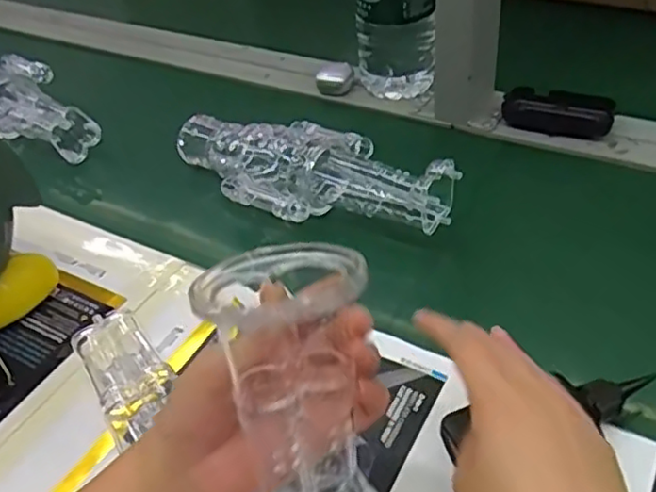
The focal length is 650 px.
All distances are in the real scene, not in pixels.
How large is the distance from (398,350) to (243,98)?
1.728 feet

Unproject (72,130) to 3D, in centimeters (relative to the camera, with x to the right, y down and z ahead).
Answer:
(-28.7, -13.0, 72.4)

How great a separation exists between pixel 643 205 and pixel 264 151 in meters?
0.374

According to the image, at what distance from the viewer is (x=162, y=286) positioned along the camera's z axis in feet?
1.774

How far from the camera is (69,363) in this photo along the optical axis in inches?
19.66

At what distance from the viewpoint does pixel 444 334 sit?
0.339 m

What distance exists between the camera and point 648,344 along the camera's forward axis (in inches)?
25.85

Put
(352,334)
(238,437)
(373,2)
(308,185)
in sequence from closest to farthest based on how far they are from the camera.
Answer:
1. (352,334)
2. (238,437)
3. (308,185)
4. (373,2)

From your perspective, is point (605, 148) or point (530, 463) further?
point (605, 148)

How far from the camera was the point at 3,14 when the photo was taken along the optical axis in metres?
1.156

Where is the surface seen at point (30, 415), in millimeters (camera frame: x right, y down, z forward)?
(-217, 123, 470)

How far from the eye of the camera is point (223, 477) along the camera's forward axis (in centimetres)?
30.9

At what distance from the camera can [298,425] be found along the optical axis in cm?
30.6

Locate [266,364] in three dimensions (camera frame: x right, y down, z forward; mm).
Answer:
(-28, 53, 290)

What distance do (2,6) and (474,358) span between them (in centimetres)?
119.6

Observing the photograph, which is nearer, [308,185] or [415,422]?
[415,422]

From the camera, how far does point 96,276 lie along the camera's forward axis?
573mm

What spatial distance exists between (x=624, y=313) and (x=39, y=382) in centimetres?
55.2

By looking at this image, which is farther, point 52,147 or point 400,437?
point 52,147

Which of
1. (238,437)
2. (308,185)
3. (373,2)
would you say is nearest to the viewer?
(238,437)

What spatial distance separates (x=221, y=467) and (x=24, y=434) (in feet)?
0.738

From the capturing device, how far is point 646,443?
406 millimetres

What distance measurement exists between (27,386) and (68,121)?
0.340 metres
